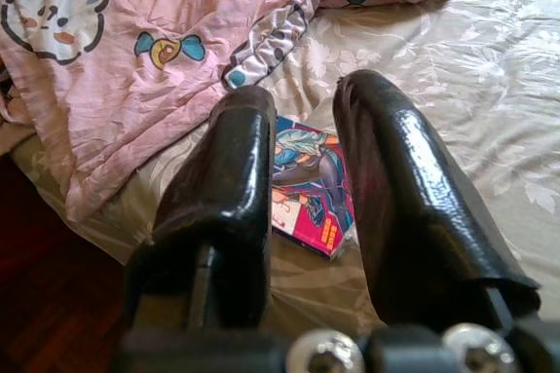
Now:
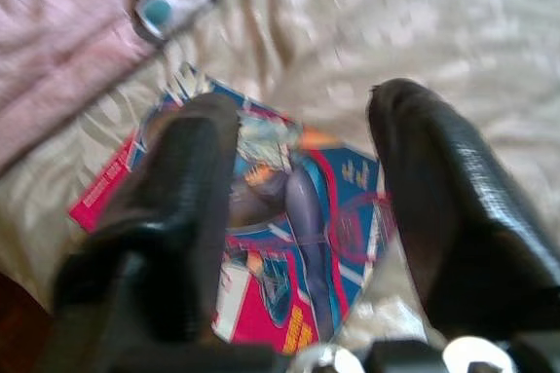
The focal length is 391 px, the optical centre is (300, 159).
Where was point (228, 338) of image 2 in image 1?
[291, 233]
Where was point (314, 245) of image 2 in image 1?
[335, 190]
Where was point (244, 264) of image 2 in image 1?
[298, 200]
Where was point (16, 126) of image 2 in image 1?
[154, 137]
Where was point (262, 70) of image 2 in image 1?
[300, 110]
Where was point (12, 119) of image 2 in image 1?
[152, 134]
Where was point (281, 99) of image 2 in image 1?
[313, 122]
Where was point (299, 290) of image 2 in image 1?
[328, 210]
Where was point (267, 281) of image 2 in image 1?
[311, 207]
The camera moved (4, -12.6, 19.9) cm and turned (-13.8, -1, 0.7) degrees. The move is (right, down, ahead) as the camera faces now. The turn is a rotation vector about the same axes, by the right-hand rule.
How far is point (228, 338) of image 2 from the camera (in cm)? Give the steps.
In image 1: (291, 233)
Lens distortion: small
With the camera's turn undone = (291, 233) rotated by (13.8, 1, -0.7) degrees = (298, 138)
Shift in y = 138 - 338 = -200 px
Pixels from centre = 138 - 159 = -21 px
Depth = (focal length * move down - pixels from centre * move ahead) / shift = (391 * (-12.6) - (-21) * 19.9) / (-200) = (-4926.6 - (-417.9)) / (-200) = -4508.7 / (-200) = 22.5 cm
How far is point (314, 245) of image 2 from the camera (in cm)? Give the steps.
In image 1: (335, 190)
Lens distortion: small
With the camera's turn undone = (335, 190) rotated by (13.8, 1, -0.7) degrees = (342, 95)
Shift in y = 95 - 245 = -150 px
Pixels from centre = 95 - 159 = -64 px
Depth = (focal length * move down - pixels from centre * move ahead) / shift = (391 * (-12.6) - (-64) * 19.9) / (-150) = (-4926.6 - (-1273.6)) / (-150) = -3653 / (-150) = 24.4 cm
